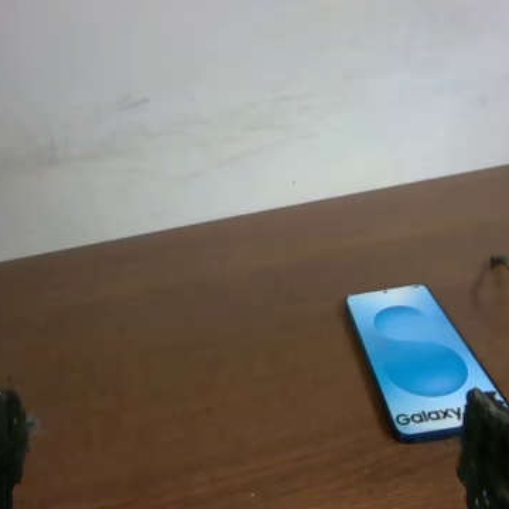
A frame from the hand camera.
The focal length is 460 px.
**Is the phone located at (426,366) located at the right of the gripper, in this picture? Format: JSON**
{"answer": true}

